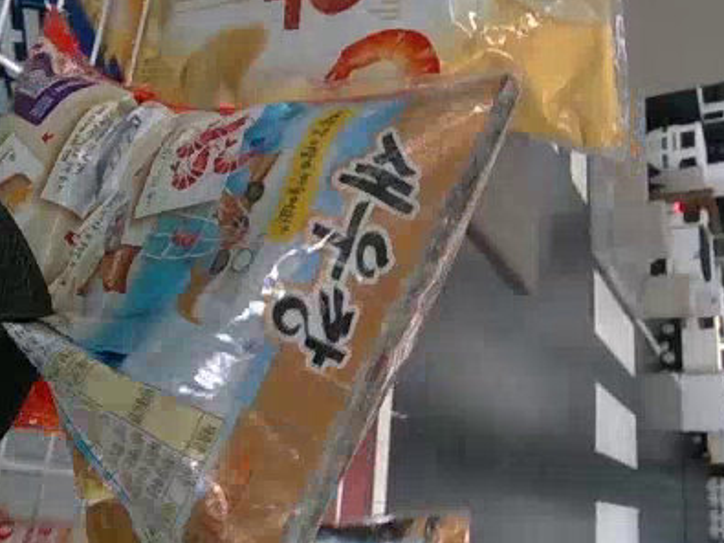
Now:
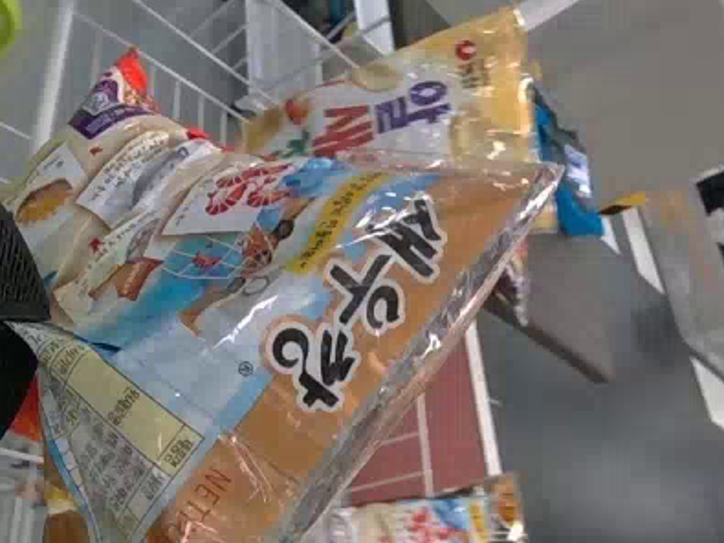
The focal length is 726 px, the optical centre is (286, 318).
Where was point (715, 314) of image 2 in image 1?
[626, 233]
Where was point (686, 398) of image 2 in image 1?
[579, 308]
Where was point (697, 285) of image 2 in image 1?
[618, 201]
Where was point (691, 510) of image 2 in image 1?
[554, 411]
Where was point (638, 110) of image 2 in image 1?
[637, 4]
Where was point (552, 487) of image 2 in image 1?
[437, 372]
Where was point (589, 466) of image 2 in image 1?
[475, 358]
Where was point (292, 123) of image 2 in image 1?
out of view
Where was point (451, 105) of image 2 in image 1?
out of view
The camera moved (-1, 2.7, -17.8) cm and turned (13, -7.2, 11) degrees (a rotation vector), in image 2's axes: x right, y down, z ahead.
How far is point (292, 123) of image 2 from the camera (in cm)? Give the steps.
In image 1: out of view, so can't triangulate
Depth by eye ≈ 57.1 cm
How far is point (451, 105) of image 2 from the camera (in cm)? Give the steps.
In image 1: out of view, so can't triangulate
Depth by eye ≈ 49.9 cm
